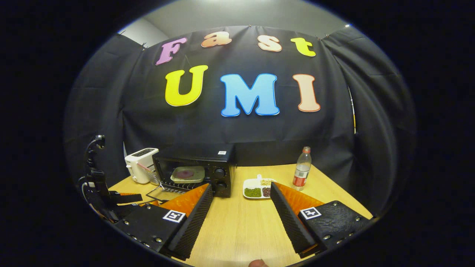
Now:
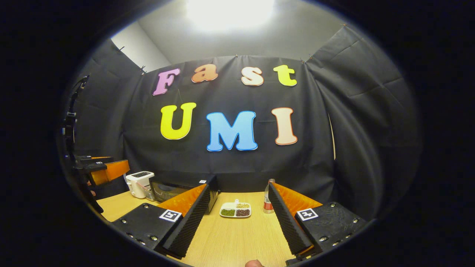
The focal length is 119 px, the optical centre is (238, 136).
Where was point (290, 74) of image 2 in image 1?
[308, 46]
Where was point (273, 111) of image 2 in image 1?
[294, 76]
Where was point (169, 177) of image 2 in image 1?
[177, 151]
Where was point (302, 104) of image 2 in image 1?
[323, 74]
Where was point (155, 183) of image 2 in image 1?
[160, 160]
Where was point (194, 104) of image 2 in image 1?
[206, 67]
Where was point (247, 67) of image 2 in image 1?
[263, 35]
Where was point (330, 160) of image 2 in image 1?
[351, 134]
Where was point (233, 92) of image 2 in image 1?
[249, 56]
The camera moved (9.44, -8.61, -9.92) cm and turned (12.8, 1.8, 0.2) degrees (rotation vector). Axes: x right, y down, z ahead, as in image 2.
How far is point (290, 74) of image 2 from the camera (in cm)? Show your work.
Same point in image 1: (308, 46)
Lens distortion: too large to triangulate
Depth ≈ 86.4 cm
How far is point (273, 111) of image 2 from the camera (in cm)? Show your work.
Same point in image 1: (294, 76)
Lens distortion: too large to triangulate
Depth ≈ 80.9 cm
